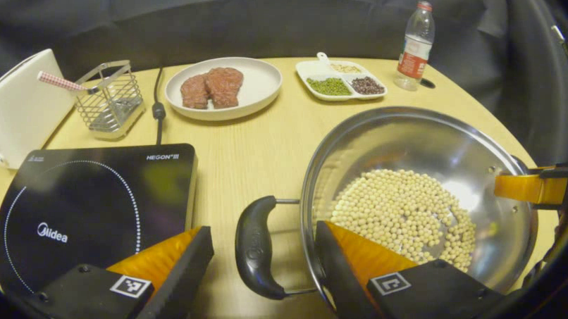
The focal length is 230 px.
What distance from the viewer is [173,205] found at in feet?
0.561

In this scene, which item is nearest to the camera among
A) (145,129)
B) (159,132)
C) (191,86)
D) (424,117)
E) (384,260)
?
(384,260)

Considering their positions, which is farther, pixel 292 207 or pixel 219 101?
pixel 219 101

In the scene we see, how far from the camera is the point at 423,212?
0.690 ft

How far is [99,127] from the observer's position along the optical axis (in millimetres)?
274

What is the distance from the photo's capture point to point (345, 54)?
522 millimetres

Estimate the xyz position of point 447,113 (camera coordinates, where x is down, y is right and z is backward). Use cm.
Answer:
(-9.3, 35.2, -37.6)

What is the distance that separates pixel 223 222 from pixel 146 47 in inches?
19.93

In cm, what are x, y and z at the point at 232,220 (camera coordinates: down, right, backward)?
(7.4, -5.2, -22.5)

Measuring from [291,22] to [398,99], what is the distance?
1.024 feet

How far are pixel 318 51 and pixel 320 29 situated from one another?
6.8 cm

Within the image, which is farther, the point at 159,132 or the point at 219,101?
the point at 219,101

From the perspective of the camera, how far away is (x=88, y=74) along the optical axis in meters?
0.245

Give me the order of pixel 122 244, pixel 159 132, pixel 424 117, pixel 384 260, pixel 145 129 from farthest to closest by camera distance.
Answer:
pixel 145 129
pixel 159 132
pixel 424 117
pixel 122 244
pixel 384 260

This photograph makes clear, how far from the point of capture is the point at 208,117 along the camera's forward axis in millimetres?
310

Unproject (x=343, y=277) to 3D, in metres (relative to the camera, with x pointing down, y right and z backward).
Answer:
(0.068, 0.031, -0.096)

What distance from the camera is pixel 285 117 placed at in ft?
1.143

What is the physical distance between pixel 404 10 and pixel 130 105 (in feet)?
2.312

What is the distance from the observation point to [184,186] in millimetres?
187

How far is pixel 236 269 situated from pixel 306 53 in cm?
54.0

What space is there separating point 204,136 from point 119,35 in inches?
16.23

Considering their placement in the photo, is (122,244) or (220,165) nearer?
(122,244)

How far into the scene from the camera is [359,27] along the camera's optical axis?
458 mm
